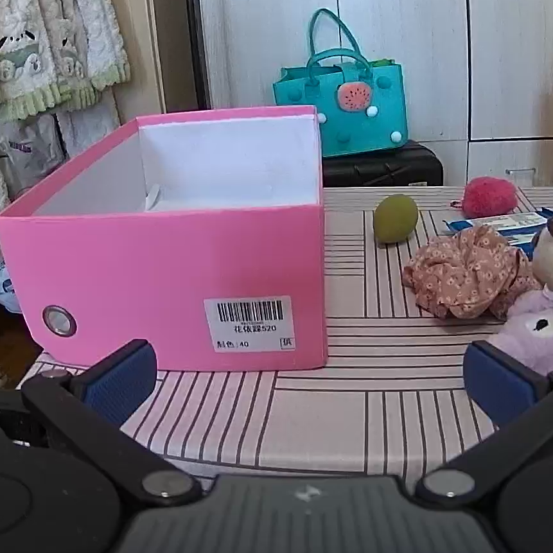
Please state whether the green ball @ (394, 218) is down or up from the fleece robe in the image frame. down
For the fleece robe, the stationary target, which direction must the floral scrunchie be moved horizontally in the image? left
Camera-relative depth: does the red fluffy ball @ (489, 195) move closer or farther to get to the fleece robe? farther
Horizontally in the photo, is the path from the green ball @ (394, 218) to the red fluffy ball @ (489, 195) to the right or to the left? right
